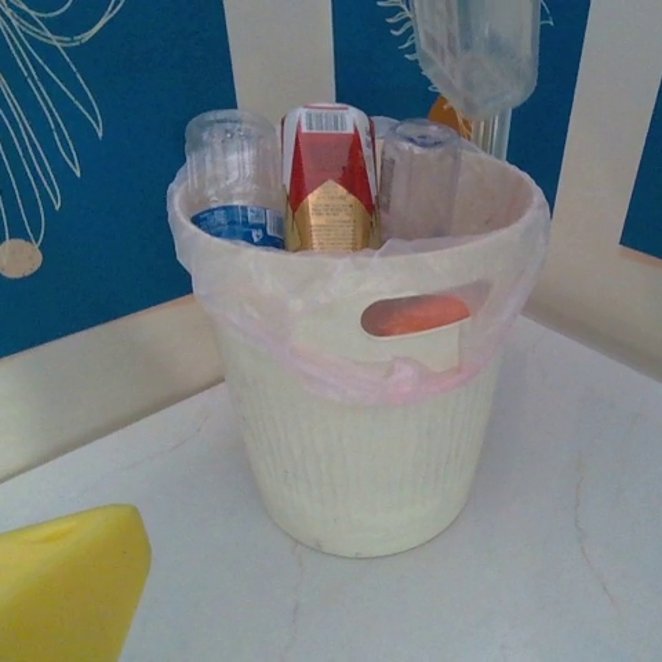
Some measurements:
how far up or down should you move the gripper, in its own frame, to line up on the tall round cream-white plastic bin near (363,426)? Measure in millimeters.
down: 151
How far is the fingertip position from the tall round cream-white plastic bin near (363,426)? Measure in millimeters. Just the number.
286
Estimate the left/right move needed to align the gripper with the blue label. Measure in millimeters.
left: 106
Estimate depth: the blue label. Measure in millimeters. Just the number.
372
